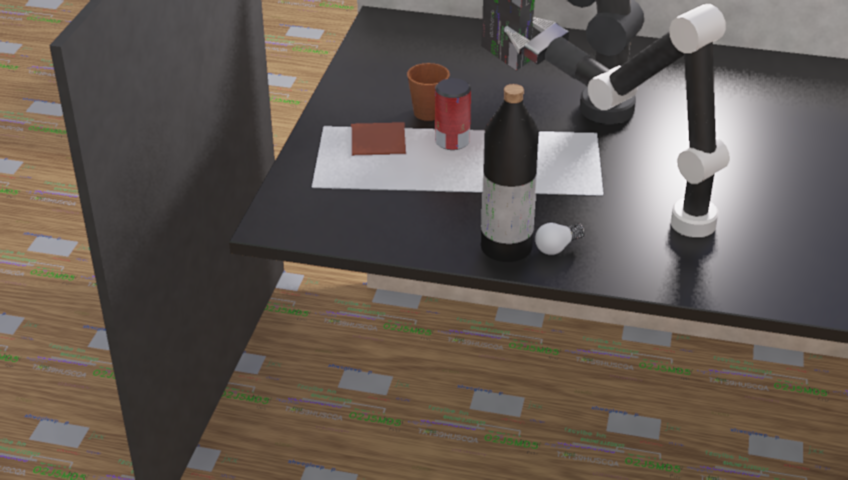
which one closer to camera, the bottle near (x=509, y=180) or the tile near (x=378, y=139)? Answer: bottle
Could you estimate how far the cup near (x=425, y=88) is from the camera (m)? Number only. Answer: 2.52
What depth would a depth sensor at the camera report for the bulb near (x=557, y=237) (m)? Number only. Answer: 2.21
